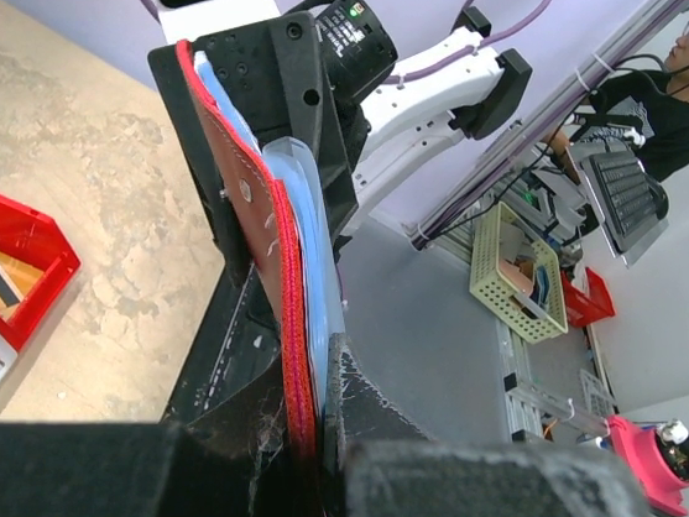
- Please determine whether the surface at (x=568, y=40) is closer to the camera than the surface at (x=528, y=246). Write 1 for yes and 0 for no.
- 1
- Is the surface at (x=536, y=196) nearer to the point the photo was taken from than the surface at (x=349, y=173)? Write 1 for yes and 0 for no.
- 0
- The surface at (x=397, y=155) closer than 30 inches to the lens? Write 1 for yes and 0 for no.
- 1
- Along the camera's optical axis, how much farther is the surface at (x=654, y=93) than the surface at (x=222, y=272) (inches)? Reply in plain English.
- Close to 34.5 inches.
- Estimate the distance that separates the surface at (x=654, y=93) and the surface at (x=536, y=196). Report lengths in inches. Reply in plain English.
- Just about 20.7 inches.
- Quick check: how far is the surface at (x=397, y=155) from the surface at (x=568, y=40) (inches)? Reply in plain English.
- I get 14.9 inches.
- How far are the surface at (x=528, y=246) and the surface at (x=349, y=173) from each other (inches)? Reply in plain English.
- 38.4 inches
